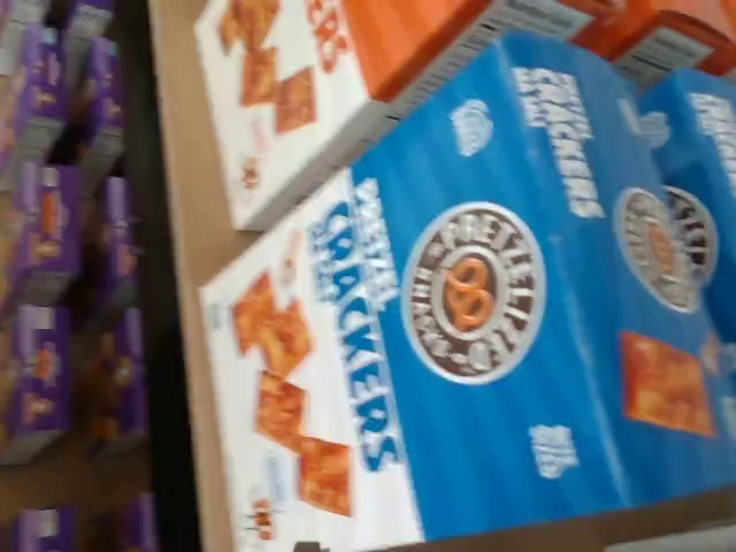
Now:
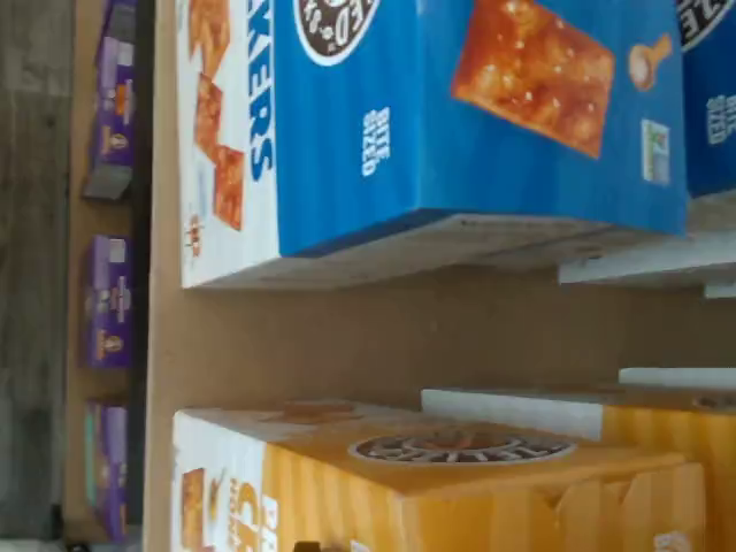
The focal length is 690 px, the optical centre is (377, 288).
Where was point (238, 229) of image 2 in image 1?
[346, 515]
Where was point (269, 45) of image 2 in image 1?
[378, 360]
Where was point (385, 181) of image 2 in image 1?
[575, 483]
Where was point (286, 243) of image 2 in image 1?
[432, 530]
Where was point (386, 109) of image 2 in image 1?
[563, 427]
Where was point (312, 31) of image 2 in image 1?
[437, 355]
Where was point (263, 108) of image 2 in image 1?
[377, 411]
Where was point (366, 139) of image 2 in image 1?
[537, 448]
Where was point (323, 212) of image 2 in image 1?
[488, 504]
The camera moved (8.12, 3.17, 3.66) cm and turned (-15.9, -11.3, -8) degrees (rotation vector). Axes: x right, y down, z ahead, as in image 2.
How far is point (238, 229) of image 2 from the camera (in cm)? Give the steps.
In image 1: (346, 515)
Lens distortion: small
Corrected for the turn = (346, 515) rotated by (15.9, 11.3, 8) degrees = (464, 320)
Disparity in x = 464 - 238 = 226 px
Pixels from centre = 464 - 377 = 87 px
Depth = (focal length * move right - pixels from centre * move ahead) / disparity = (690 * 8.12 - 87 * 3.66) / 226 = (5602.8 - 318.42) / 226 = 5284.38 / 226 = 23.4 cm
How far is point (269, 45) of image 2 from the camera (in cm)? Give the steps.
In image 1: (378, 360)
Lens distortion: small
Corrected for the turn = (378, 360) rotated by (15.9, 11.3, 8) degrees = (520, 176)
Disparity in x = 520 - 269 = 251 px
Pixels from centre = 520 - 377 = 143 px
Depth = (focal length * move right - pixels from centre * move ahead) / disparity = (690 * 8.12 - 143 * 3.66) / 251 = (5602.8 - 523.38) / 251 = 5079.42 / 251 = 20.2 cm
